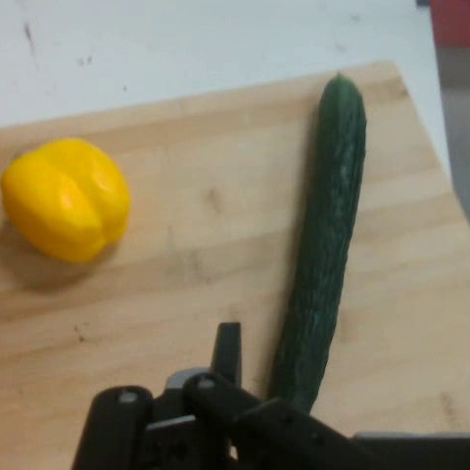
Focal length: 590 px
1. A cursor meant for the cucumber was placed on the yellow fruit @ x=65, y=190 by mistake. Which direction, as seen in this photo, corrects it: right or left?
right
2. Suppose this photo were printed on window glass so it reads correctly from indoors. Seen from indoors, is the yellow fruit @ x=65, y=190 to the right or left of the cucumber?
left
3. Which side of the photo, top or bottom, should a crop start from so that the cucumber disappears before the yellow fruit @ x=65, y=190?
bottom
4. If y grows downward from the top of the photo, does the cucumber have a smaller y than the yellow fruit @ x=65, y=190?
no
